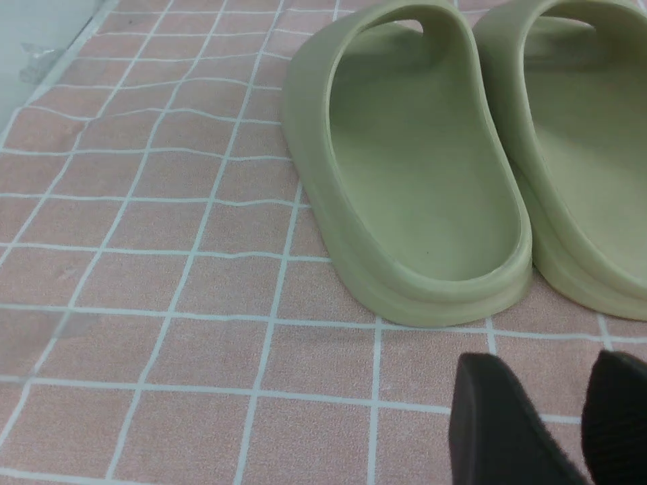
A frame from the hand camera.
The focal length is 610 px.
Is the surface at x=504, y=250 nearer the camera than the surface at x=374, y=98 is?
Answer: Yes
At what distance from the camera does the surface at x=264, y=292 appear? Round it. Use a full sentence.
Answer: The camera sees the surface at x=264, y=292 at a depth of 29 cm.
Report the depth value at the surface at x=253, y=204. Round it. Use a full sentence.
Answer: The distance from the camera to the surface at x=253, y=204 is 33 cm.
how far apart the surface at x=38, y=75 and the surface at x=374, y=98
Round it. Use a full sentence.
Answer: The vector from the surface at x=38, y=75 to the surface at x=374, y=98 has a length of 26 cm.
Are the camera and the surface at x=38, y=75 separated by more than 20 cm?
Answer: Yes
From the camera's point of view, how much farther is the surface at x=178, y=89 than the surface at x=619, y=153? Round it. Use a full sentence.
Answer: From the camera, the surface at x=178, y=89 is more distant than the surface at x=619, y=153 by 10 cm.
